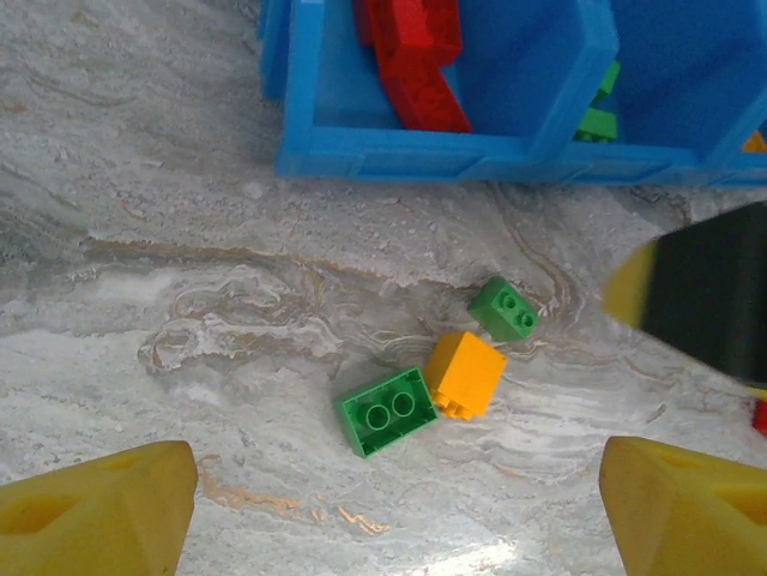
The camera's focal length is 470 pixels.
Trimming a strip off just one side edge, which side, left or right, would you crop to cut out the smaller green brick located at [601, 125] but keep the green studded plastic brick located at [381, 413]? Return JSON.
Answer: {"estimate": "right"}
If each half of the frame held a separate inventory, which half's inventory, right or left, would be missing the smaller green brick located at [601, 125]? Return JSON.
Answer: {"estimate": "left"}
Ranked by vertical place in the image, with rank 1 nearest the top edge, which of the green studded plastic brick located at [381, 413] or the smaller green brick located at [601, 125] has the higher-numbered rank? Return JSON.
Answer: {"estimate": "the green studded plastic brick"}
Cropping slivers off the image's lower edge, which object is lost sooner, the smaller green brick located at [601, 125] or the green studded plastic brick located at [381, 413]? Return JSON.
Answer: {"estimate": "the green studded plastic brick"}
